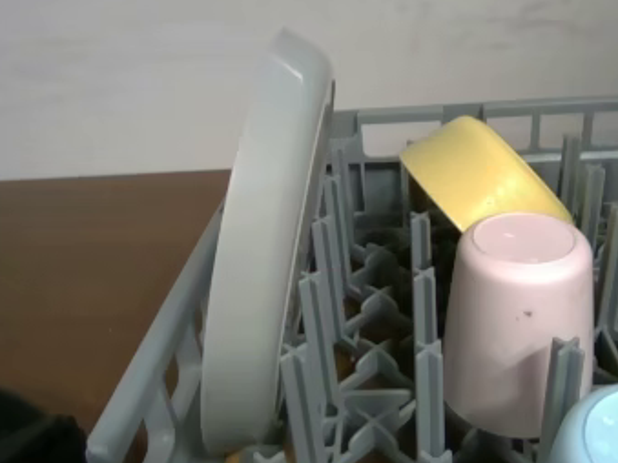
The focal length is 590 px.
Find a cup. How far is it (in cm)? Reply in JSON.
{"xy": [522, 277], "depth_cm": 24.6}
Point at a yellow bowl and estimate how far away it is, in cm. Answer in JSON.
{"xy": [476, 179], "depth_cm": 30.7}
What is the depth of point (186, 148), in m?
0.632
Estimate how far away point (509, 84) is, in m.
0.585
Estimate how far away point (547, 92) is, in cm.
58.6
